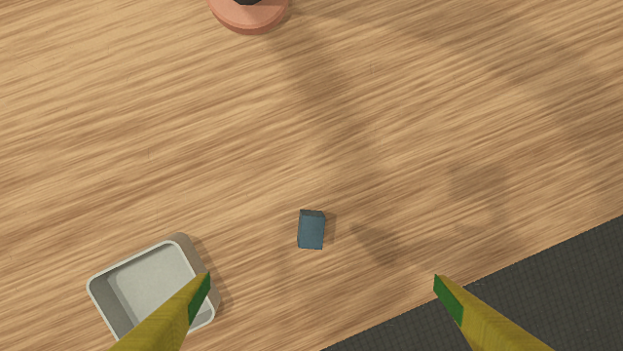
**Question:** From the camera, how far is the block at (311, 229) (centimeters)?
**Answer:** 32.3 cm from the camera.

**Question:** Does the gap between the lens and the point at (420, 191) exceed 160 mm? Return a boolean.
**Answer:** True

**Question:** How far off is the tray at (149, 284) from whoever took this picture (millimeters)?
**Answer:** That's 342 mm.

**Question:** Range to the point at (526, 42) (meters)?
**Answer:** About 0.368 m.

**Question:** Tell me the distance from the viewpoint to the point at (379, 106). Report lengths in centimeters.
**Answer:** About 35.6 cm from the camera.

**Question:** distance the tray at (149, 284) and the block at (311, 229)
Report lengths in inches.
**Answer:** About 7.6 in, straight-line.

